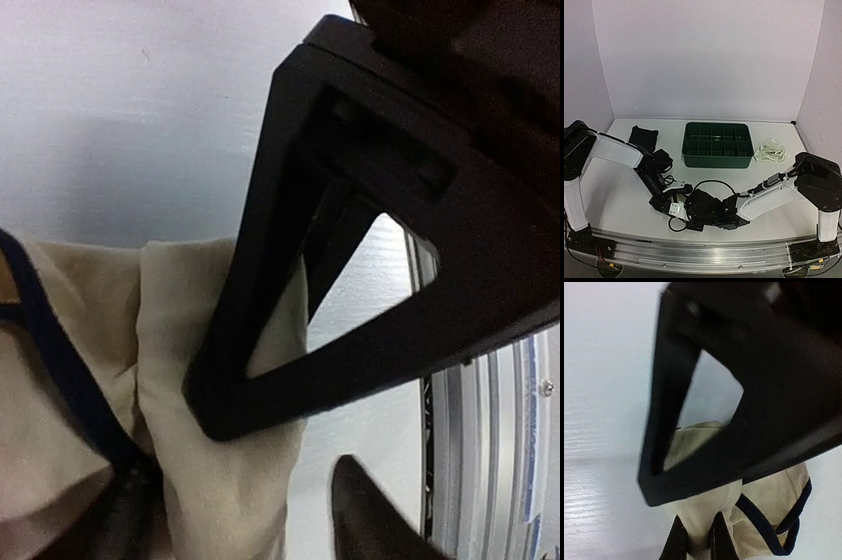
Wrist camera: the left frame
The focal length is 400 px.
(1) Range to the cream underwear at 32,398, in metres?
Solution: Around 0.076 m.
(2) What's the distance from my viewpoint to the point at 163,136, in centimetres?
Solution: Looks like 11.5 cm.
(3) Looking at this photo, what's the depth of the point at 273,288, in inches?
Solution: Somewhere near 3.2 in.
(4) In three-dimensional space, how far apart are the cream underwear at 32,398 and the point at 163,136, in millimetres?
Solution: They're about 84 mm apart.
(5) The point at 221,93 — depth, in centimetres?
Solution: 12.8 cm or so.
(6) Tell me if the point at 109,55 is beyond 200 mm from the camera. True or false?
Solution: false
